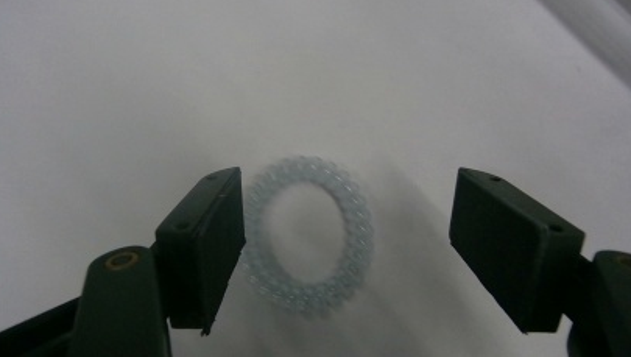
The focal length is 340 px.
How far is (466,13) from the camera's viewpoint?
0.432 ft

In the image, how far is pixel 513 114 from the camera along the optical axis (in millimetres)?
127

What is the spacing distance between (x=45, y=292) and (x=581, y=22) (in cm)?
23.0

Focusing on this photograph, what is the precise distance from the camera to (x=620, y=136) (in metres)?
0.125

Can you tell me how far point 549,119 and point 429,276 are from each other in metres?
0.075

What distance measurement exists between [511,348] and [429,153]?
0.075m

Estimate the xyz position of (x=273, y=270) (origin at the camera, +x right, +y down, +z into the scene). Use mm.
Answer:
(-16, 34, 125)

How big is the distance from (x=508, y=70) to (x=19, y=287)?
0.672ft

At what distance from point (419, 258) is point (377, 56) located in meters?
0.078

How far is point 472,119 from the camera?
128 mm

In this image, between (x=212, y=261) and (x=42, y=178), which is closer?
(x=212, y=261)

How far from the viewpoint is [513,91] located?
0.128 meters

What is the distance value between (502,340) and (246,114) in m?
0.125

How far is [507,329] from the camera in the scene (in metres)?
0.121

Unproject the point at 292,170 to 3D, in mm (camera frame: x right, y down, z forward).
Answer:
(-9, -3, 129)

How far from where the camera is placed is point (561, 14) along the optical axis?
0.130 m

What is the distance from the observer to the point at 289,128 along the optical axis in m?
0.131

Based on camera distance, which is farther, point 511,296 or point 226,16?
point 226,16

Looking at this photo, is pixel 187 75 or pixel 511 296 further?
pixel 187 75

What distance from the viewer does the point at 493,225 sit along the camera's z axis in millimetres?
79

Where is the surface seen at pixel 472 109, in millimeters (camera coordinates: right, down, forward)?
(60, -26, 128)
